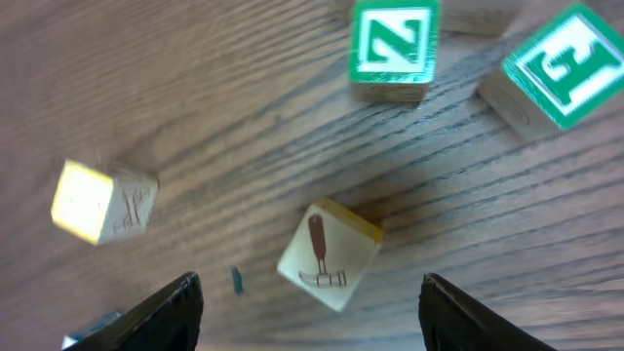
fingertips—the white-faced block at (558,78) distance, in millimeters? Tell me briefly.
About 102 mm straight-line.

What is the remaining forward travel for the fingers to reach the green-topped block at (395,23), in millimeters? Tell me briefly.
51 mm more.

On which side, left or right, of the fingers is the green-topped block at (395,23)? Answer in a sentence.
I'd say right.

